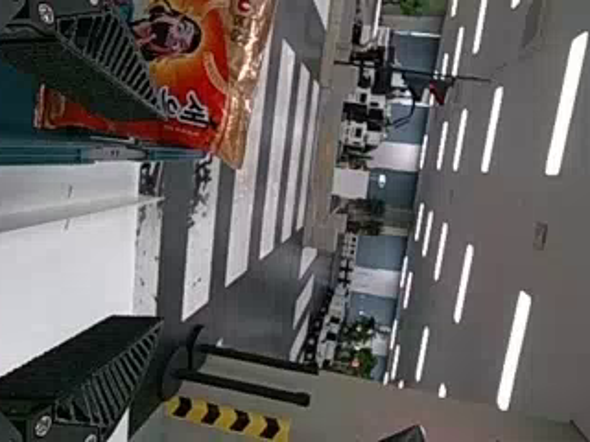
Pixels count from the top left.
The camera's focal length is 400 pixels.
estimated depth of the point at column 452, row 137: 9.02 m.
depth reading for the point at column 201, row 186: 2.59 m.
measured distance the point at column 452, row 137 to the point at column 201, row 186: 7.86 m.
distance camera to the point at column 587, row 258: 2.87 m.
